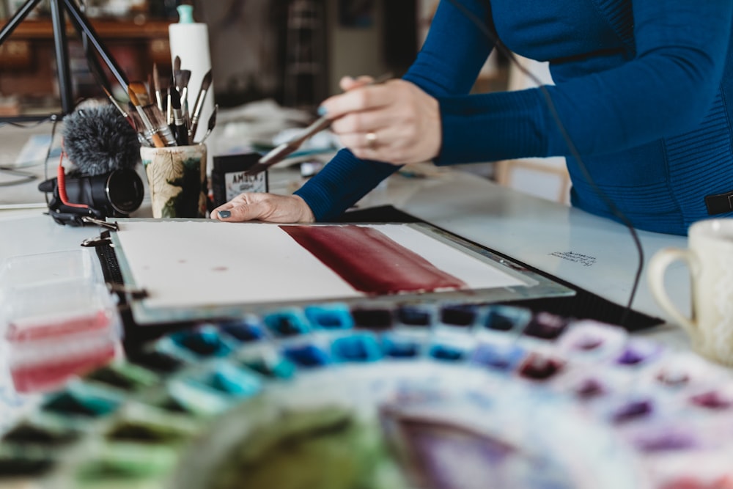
Work out whether the white watercolor paper at column 264, row 264 or the fuzzy microphone windscreen at column 100, row 140 is the more distant one.
=> The fuzzy microphone windscreen.
Could you estimate how far the bundle of paintbrushes at column 167, row 108 is from the camera?
=> 116.3 centimeters.
Which is closer to where the photo was taken from, the ceramic brush holder cup at column 177, row 180 or point column 121, row 393?
=> Point column 121, row 393.
